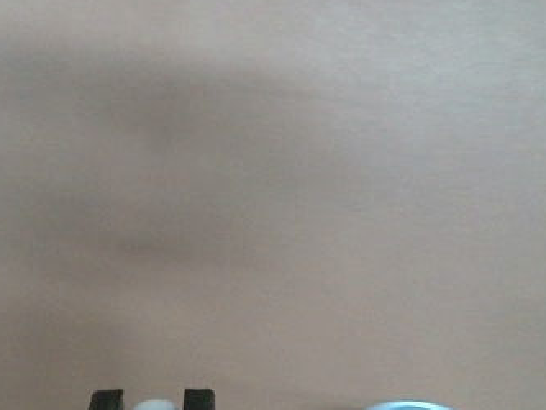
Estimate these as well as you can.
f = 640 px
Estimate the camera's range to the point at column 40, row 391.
About 403 mm.
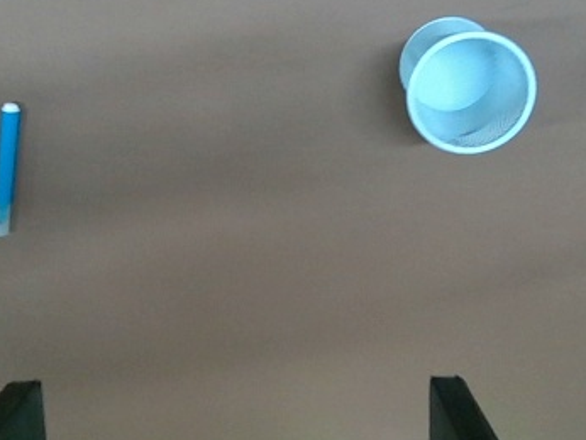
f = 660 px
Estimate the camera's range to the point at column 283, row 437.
About 716 mm.
